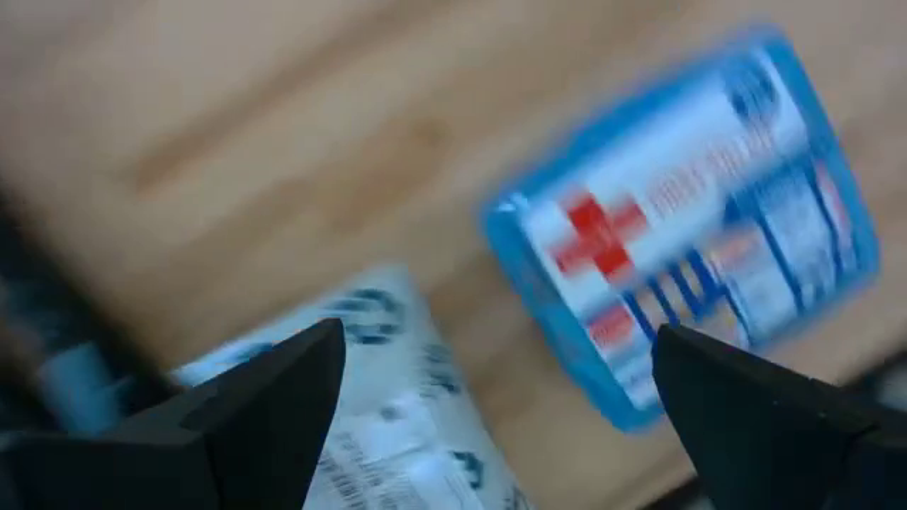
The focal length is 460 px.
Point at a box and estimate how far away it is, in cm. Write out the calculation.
Position in the image: (680, 242)
Edge pixels: (540, 323), (836, 135)
Size in pixels = √((836 - 540)² + (323 - 135)²) = 351 px
Actual size ≈ 16.1 cm
Distance = focal length · actual size / size in pixels = 460 · 16.1 / 351 = 21.1 cm
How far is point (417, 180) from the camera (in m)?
0.23
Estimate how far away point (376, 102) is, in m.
0.23
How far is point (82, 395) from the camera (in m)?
0.21
